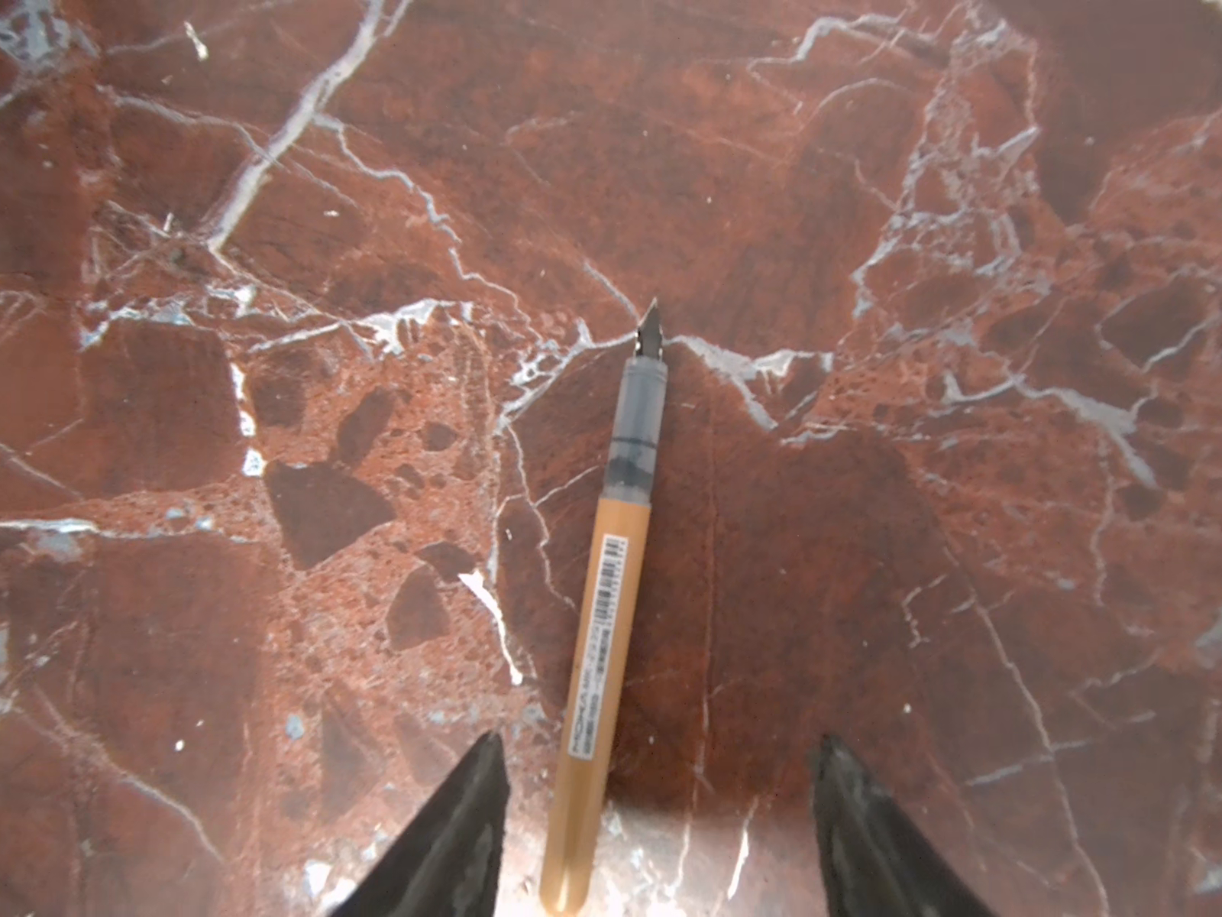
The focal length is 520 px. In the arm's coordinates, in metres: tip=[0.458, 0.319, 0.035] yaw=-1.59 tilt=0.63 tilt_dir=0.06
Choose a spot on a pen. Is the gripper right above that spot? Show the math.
Pen: at (622, 513)
Where the gripper would land: (652, 719)
Error right in the picture: about -0.006 m
Error up in the picture: about 0.042 m
Picture right, in the arm's axes = (cos(yaw), sin(yaw)) = (cos(-1.59), sin(-1.59)) = (-0.019, -1.000)
Picture up, in the arm's axes = (-sin(yaw), cos(yaw)) = (1.000, -0.019)
Move = error right * picture right + error up * picture up = -0.006 * (-0.019, -1.000) + 0.042 * (1.000, -0.019) = (0.042, 0.005) m
Goal = tip + move = (0.458, 0.319) + (0.042, 0.005) = (0.500, 0.324) m
Length of the move = sqrt(0.042^2 + 0.005^2) = 0.042 m
Lined up (within 0.02 m)? 0.042 >= 0.02, so no
